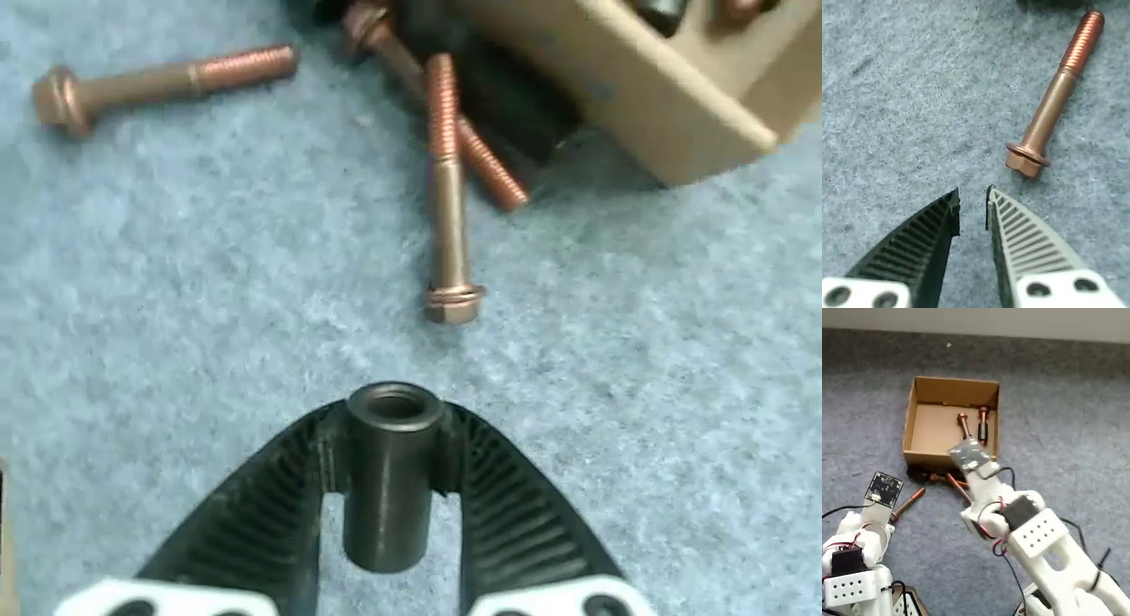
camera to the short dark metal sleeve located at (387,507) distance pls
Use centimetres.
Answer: 11.2 cm
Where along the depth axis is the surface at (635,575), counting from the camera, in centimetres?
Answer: 18.6 cm
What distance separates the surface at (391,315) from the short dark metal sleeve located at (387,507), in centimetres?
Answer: 8.0 cm
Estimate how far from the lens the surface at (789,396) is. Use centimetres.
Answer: 18.2 cm
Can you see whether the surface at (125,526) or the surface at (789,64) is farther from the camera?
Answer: the surface at (125,526)
